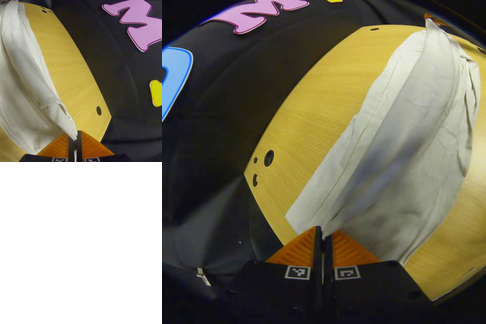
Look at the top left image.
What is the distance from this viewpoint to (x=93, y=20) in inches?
18.60

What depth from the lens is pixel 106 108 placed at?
2.003 ft

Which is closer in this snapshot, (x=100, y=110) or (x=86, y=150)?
(x=86, y=150)

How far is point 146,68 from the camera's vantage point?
39.9cm

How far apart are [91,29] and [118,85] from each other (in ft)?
1.35

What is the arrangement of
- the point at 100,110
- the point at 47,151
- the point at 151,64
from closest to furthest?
the point at 47,151 < the point at 151,64 < the point at 100,110

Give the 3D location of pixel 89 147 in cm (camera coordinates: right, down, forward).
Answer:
(1.2, 8.3, 8.4)

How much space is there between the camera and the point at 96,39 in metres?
0.52

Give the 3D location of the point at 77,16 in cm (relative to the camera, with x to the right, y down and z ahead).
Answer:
(-1.4, -48.7, 50.9)

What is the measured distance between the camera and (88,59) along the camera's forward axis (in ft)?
1.96

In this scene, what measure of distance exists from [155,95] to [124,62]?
10.58 inches

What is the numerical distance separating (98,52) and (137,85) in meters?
0.30

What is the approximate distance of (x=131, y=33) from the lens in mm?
384

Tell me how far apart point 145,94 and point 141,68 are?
0.15 meters

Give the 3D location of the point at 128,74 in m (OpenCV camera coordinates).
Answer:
(0.253, -0.042, 0.474)

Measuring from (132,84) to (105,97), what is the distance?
209 mm

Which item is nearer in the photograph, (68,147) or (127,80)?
(68,147)

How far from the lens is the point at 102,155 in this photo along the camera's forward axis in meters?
0.07

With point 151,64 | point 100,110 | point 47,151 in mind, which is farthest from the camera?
point 100,110

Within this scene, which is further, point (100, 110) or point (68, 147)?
point (100, 110)

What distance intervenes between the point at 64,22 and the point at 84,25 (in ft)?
0.54

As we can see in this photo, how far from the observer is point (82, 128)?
35.1 centimetres

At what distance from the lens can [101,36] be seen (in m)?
0.49
